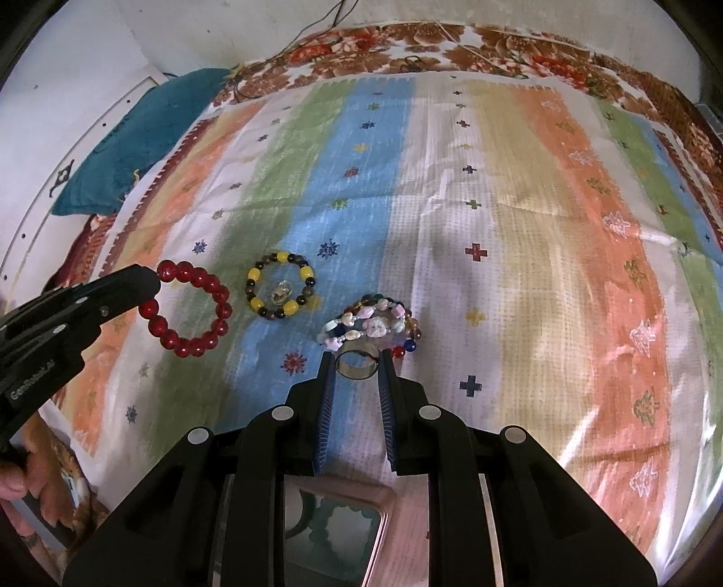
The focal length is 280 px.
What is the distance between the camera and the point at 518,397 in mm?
169

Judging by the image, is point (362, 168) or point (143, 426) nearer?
point (143, 426)

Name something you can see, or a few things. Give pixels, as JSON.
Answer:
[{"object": "small clear ring", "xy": [280, 294]}, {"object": "silver ring", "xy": [356, 365]}, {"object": "mirror", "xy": [334, 532]}]

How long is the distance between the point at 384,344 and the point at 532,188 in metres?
0.23

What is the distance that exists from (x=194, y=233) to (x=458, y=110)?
0.43 m

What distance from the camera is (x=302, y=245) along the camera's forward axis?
28.2 centimetres

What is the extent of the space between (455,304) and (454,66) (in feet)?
1.88

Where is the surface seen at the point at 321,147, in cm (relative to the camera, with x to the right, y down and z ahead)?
(-5.7, -21.3, 35.9)

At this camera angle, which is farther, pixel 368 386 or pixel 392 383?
pixel 368 386

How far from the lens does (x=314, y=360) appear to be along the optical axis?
0.725 ft

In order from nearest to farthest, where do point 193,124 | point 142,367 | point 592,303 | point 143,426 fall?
point 592,303
point 143,426
point 142,367
point 193,124

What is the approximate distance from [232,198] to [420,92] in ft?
1.20

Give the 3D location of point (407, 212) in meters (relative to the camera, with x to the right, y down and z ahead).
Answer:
(0.047, -0.082, 0.265)

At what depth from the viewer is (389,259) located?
0.25 m

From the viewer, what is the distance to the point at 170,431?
204 millimetres

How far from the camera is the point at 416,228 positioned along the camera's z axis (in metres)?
0.26

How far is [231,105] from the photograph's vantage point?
58.0cm

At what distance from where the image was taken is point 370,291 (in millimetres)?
237
